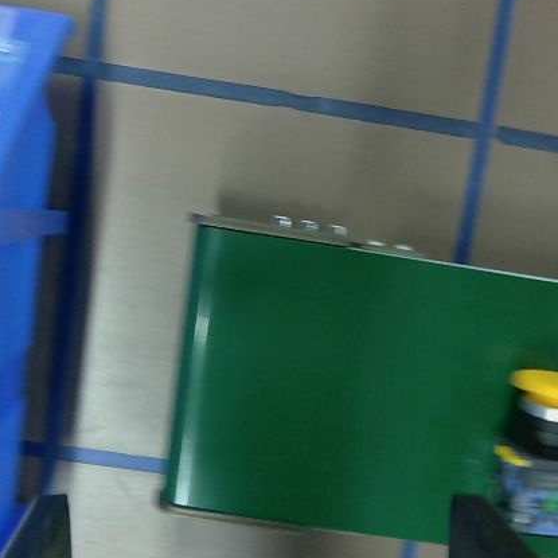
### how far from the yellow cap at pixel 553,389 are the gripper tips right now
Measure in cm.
22 centimeters

